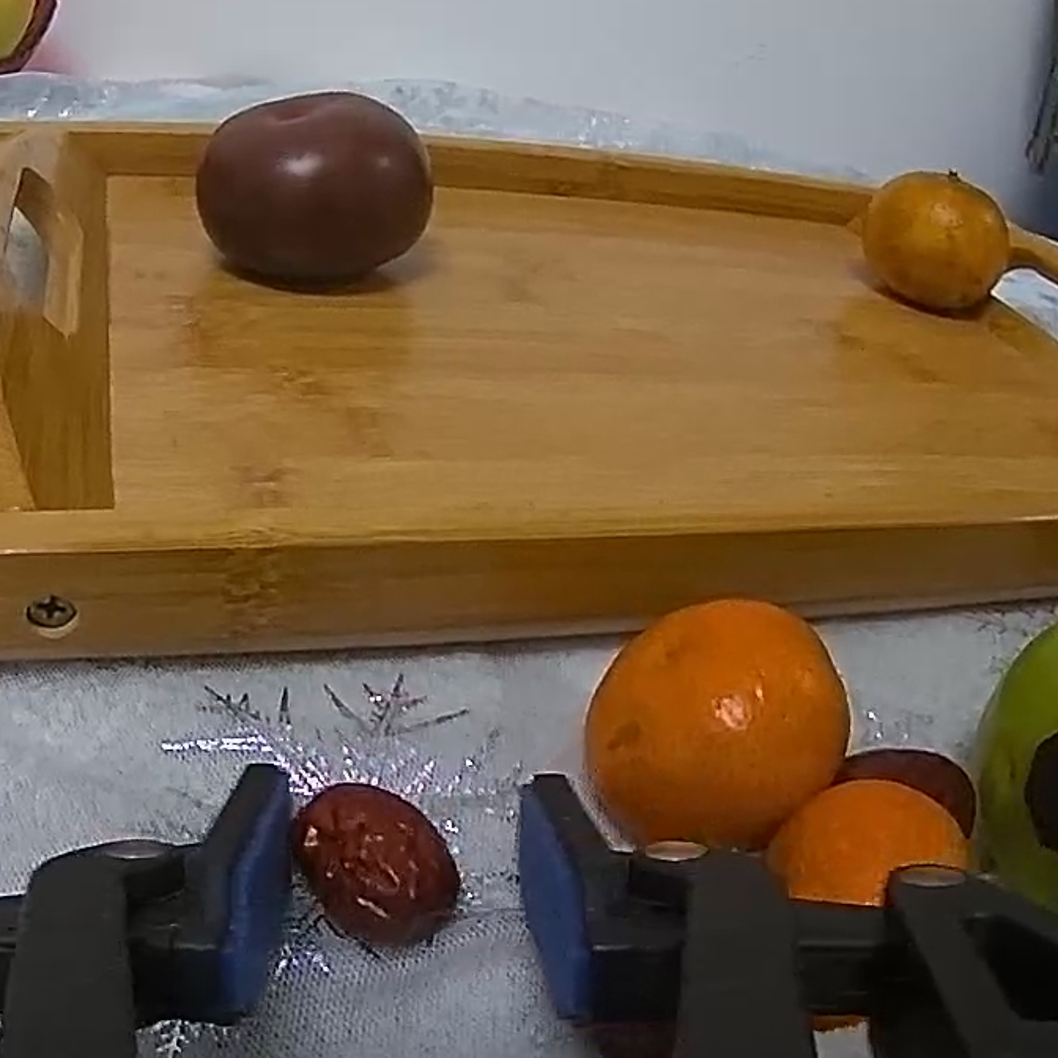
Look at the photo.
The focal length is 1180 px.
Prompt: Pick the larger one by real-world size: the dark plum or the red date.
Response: The dark plum.

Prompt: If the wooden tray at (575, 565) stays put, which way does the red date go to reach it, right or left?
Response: Right.

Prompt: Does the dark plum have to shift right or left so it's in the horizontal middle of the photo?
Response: Right.

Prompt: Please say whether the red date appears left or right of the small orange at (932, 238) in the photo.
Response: Left.

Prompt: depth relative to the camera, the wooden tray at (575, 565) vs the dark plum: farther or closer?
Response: Closer.

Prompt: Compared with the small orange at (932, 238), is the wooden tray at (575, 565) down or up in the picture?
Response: Down.

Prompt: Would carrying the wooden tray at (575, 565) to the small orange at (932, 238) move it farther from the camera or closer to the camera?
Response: Farther.

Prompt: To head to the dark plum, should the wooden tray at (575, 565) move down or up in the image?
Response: Up.

